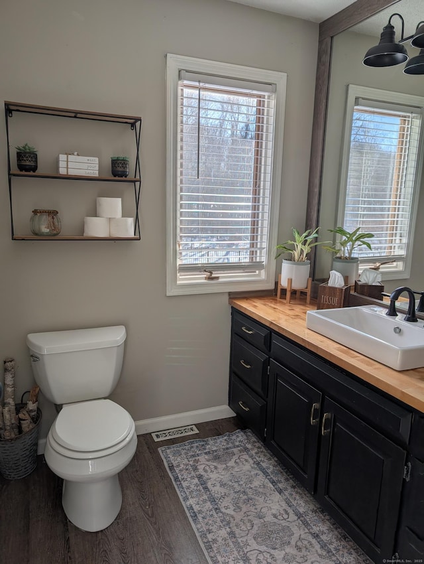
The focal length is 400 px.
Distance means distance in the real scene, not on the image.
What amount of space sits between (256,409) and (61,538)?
1181 mm

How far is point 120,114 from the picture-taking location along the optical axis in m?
2.22

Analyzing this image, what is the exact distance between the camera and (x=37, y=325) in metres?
2.24

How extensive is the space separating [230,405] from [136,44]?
7.56ft

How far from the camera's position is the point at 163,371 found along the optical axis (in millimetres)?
2586

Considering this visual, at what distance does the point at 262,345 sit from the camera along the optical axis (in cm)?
229

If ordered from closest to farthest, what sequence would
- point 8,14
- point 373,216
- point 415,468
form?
point 415,468 < point 8,14 < point 373,216

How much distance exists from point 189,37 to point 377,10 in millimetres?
1022

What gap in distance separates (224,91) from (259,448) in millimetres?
2183

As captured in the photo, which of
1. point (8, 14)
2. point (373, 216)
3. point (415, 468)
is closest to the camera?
point (415, 468)

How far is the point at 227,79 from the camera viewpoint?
2404mm

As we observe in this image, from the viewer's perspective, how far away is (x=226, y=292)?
8.75 ft

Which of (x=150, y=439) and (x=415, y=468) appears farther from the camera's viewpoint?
(x=150, y=439)

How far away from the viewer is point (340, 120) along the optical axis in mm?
2477

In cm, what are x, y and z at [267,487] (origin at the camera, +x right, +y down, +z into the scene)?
(30, 109, 213)

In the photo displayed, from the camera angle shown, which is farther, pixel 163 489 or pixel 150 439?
pixel 150 439

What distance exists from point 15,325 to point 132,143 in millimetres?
1196

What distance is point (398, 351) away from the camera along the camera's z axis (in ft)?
4.92

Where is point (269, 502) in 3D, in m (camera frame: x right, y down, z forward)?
(0.29, 1.11, 2.02)

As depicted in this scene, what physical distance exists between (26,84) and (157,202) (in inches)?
34.5

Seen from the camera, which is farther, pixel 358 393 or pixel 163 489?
pixel 163 489

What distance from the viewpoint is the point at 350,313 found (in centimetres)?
213

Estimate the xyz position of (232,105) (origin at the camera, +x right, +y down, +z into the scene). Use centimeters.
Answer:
(12, -109, 247)
